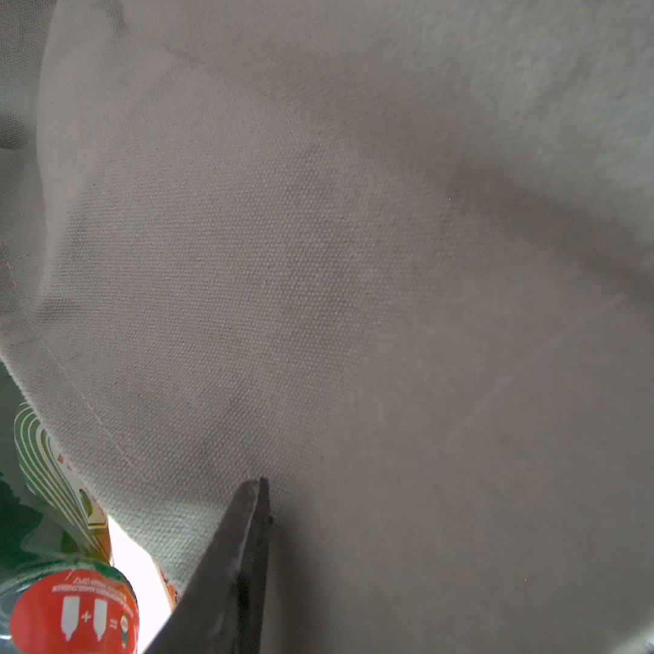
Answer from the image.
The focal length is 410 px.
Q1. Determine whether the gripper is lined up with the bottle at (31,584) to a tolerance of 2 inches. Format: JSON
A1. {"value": false}

